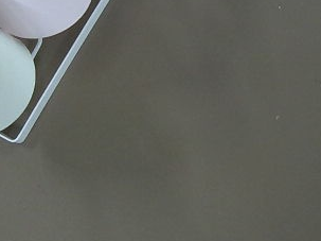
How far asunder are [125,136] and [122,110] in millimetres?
21

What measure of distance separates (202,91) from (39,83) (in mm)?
136

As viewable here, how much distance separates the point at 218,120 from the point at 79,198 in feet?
0.418

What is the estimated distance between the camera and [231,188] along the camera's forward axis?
39.5cm

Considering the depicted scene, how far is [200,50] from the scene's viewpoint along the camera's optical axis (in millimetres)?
411

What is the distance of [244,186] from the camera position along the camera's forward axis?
0.394 metres

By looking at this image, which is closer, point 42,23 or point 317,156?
point 42,23

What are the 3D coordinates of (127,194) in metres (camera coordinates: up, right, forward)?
(-0.059, -0.026, 0.401)

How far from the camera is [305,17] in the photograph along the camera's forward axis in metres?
0.407

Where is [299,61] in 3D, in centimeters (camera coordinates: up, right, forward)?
(4.9, 11.6, 40.3)

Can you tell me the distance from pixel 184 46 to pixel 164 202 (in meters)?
0.130

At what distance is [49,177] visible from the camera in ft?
1.338

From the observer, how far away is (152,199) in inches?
15.70

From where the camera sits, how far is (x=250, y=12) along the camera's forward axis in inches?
16.22

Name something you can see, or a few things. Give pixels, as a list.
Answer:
- wire rack [87,29]

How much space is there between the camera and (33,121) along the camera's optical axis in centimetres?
41.3

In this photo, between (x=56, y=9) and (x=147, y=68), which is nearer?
(x=56, y=9)
